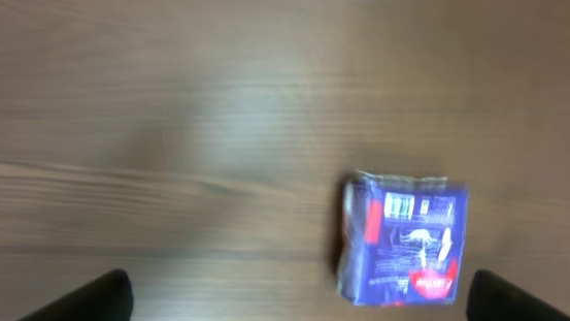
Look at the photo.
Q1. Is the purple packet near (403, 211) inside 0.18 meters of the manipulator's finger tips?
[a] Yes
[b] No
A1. [b]

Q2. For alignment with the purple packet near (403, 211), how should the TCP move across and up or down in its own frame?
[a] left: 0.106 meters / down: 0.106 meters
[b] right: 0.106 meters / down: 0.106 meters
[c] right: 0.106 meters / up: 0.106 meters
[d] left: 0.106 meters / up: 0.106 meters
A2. [b]

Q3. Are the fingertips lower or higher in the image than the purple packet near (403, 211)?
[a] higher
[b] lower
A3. [b]

